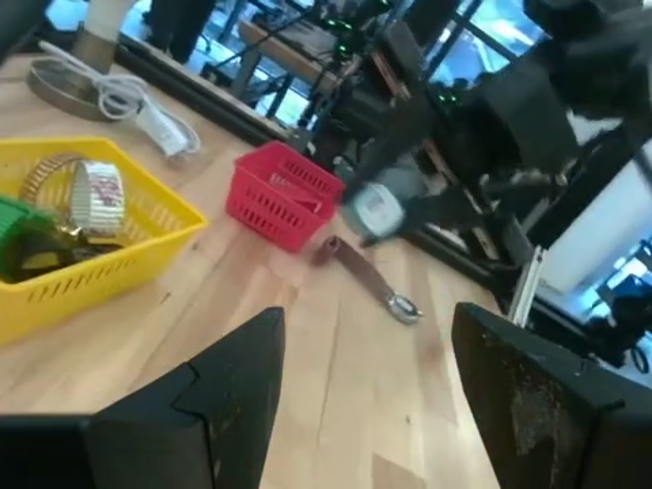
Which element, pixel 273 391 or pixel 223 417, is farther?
pixel 273 391

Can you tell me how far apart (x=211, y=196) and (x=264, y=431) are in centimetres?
42.4

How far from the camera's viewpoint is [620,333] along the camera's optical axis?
0.73 m

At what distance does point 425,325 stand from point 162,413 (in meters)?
0.48

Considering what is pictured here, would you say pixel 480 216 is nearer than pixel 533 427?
No

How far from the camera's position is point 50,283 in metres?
0.21

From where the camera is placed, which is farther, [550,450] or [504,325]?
[504,325]

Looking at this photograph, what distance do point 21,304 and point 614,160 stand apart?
2.361 ft

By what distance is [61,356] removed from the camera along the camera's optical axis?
9.59 inches

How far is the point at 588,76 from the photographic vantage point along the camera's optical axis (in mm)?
266

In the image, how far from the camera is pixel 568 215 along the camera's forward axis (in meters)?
0.67

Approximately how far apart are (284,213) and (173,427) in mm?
405

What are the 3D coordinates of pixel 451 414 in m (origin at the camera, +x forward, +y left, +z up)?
(0.394, -0.114, -0.155)

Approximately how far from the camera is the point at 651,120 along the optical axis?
248 mm

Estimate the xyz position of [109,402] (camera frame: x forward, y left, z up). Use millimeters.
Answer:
(237, 117, -86)

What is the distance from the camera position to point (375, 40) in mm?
284

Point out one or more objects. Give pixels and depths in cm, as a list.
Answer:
- brown strip (364,266): 51.3 cm
- silvery roll (87,190): 28.8 cm

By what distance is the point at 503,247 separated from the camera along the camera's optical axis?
309 millimetres
